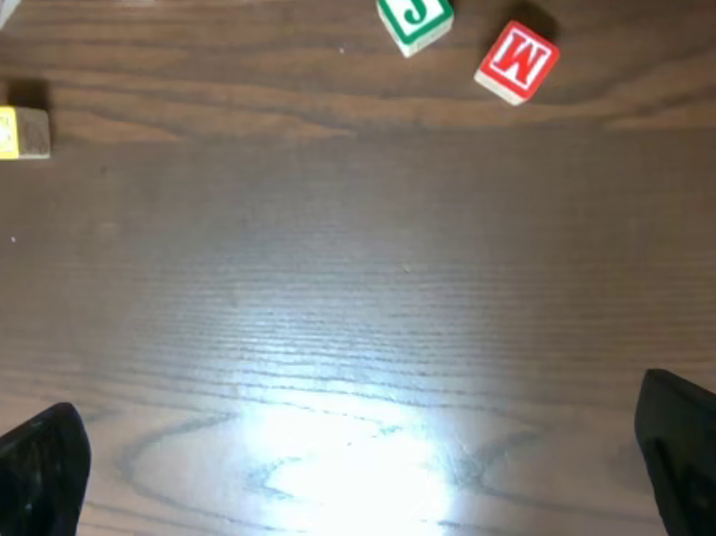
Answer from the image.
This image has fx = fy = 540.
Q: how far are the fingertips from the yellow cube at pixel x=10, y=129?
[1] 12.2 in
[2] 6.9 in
1
